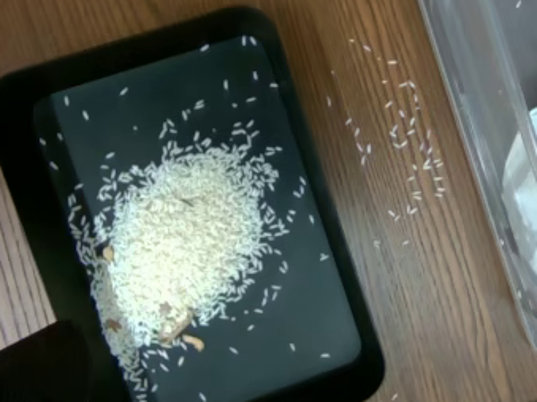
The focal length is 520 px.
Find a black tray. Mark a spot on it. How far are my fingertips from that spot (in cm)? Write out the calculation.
Where the fingertips would meet: at (334, 350), depth ≈ 9.5 cm
Black tray: at (233, 398), depth ≈ 36.6 cm
Forward = object depth - fingertip depth = 36.6 - 9.5 = 27.1 cm
Right of the fingertips ≈ -7.5 cm
Down from the fingertips ≈ 13.0 cm
Straight-line distance = √(forward² + right² + down²) = √(27.1² + (-7.5)² + 13.0²) = 31.0 cm
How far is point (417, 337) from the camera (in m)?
0.38
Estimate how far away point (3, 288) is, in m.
0.35
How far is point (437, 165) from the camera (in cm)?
38.0
